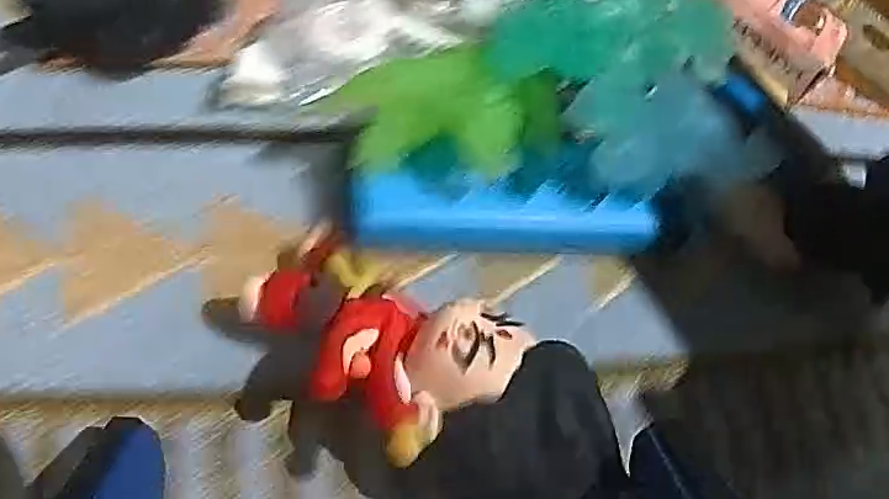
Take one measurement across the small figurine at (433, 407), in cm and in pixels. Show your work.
True size ≈ 2.8 cm
Endpoints: (403, 468), (485, 307)
Apparent size = sqrt((485 - 403)^2 + (468 - 307)^2) = 181 px
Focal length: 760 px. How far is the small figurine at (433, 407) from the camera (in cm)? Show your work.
Depth = focal length * true size / apparent size = 760 * 2.8 / 181 = 11.8 cm
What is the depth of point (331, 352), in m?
0.12
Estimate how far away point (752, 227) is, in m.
0.18
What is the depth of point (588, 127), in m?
0.14
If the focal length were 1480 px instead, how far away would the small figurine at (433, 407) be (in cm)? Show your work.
Depth = focal length * true size / apparent size = 1480 * 2.8 / 181 = 22.9 cm
